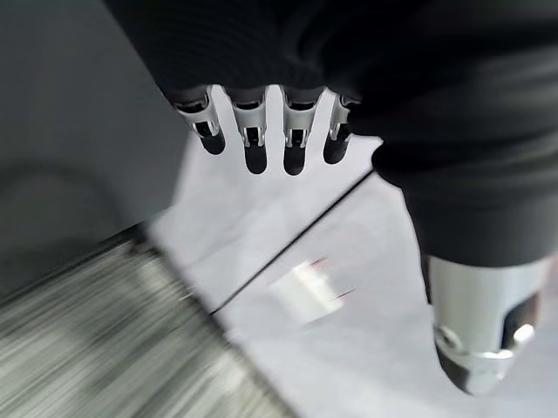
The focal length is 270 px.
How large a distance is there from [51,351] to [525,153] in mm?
719

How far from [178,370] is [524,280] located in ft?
2.217

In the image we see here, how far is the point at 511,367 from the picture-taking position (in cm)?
30.0

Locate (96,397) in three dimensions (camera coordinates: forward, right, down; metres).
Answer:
(0.508, -0.352, 0.324)

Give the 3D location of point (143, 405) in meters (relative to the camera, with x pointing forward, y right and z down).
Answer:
(0.540, -0.280, 0.358)

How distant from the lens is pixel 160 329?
24.51 inches

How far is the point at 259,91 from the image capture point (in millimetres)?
103

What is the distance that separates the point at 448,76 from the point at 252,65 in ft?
0.146

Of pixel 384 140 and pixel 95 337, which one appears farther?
pixel 95 337

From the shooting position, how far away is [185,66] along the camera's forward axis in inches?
2.83

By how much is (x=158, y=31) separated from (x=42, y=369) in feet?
2.211

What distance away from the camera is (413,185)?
0.207 feet

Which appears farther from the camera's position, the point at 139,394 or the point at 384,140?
the point at 139,394

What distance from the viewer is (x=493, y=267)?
0.065 m

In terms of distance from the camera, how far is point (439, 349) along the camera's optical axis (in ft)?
0.323

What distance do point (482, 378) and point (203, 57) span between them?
0.129 metres

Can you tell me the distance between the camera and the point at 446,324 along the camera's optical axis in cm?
8.6

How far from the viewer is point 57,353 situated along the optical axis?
1.691 ft

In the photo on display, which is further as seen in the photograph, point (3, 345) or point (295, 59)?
point (3, 345)

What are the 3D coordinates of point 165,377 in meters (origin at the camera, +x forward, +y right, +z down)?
(0.577, -0.253, 0.323)

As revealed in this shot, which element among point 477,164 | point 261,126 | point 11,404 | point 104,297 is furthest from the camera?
point 104,297

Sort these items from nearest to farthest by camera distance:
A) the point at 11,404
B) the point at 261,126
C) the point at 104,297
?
1. the point at 261,126
2. the point at 11,404
3. the point at 104,297

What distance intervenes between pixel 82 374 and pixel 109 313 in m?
0.119
